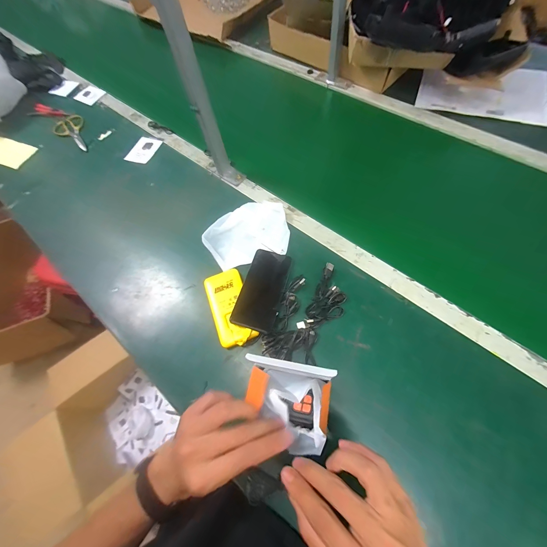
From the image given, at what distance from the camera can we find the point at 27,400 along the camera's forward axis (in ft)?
3.82

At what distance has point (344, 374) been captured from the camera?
422 millimetres

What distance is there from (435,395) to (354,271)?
22.8 centimetres

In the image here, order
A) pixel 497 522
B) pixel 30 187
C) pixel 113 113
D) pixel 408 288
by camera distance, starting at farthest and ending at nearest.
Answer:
pixel 113 113 > pixel 30 187 > pixel 408 288 > pixel 497 522

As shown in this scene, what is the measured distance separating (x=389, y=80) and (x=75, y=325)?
144.6cm

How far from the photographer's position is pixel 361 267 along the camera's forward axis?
48.7 centimetres

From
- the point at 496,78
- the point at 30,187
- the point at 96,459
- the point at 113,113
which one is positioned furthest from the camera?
the point at 96,459

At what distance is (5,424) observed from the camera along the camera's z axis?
45.23 inches

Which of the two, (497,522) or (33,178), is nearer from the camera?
(497,522)

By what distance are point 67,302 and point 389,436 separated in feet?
3.96

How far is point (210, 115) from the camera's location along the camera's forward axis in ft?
1.66

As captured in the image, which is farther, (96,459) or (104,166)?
(96,459)

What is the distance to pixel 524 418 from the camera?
0.36 meters

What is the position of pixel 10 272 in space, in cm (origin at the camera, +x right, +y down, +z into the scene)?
(-124.0, -0.3, 121.7)

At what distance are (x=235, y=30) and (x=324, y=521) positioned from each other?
118.0 centimetres

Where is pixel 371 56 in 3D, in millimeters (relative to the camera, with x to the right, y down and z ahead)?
(224, -494, 589)

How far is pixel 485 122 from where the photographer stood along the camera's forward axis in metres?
0.62

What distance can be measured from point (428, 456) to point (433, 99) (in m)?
0.78

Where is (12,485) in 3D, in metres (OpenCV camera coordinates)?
(-1.138, 0.924, 1.127)

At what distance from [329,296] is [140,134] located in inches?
25.61

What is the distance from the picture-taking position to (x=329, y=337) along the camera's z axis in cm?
43.8

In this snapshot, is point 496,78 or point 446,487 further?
point 496,78

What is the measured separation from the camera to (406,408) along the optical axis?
15.07 inches
